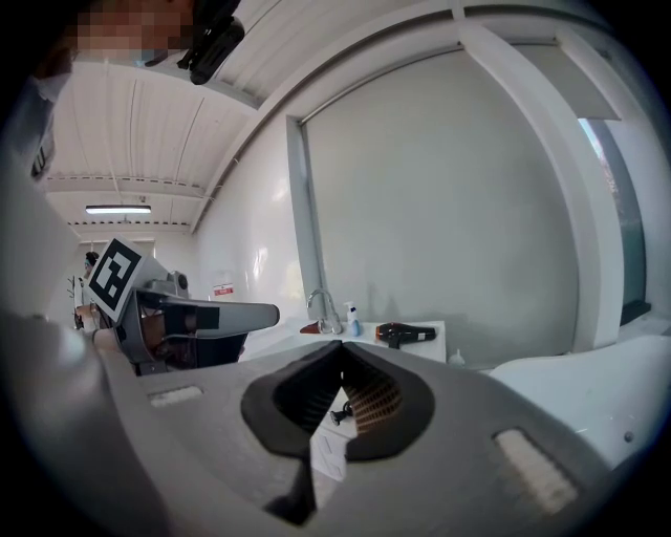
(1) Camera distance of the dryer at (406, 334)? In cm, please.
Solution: 57.8 cm, roughly.
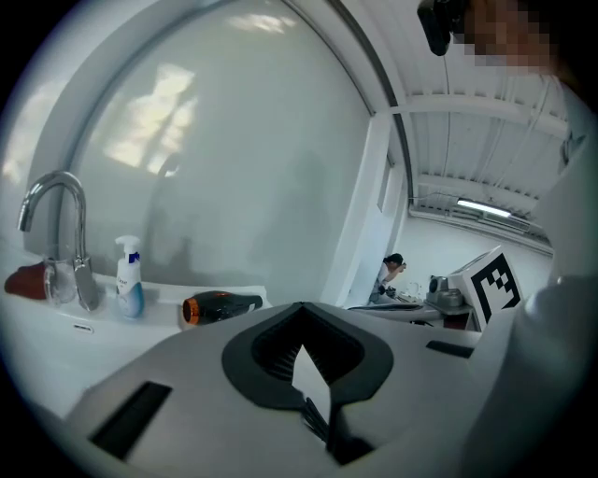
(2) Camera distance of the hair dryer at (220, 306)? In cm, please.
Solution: 28.9 cm, roughly.
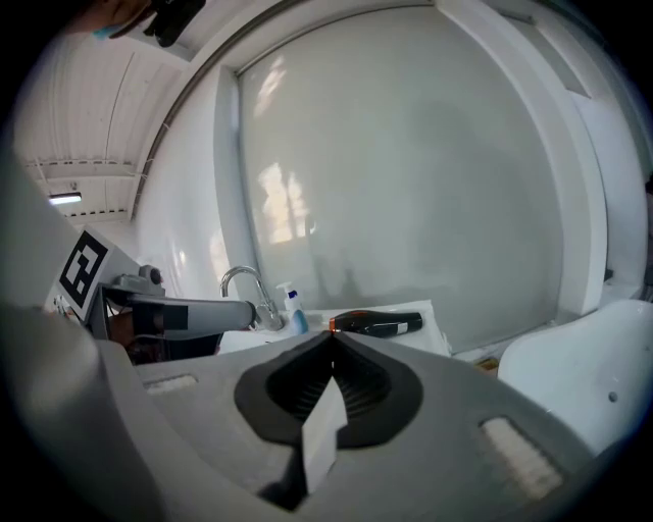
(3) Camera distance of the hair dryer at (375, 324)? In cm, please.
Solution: 35.9 cm, roughly.
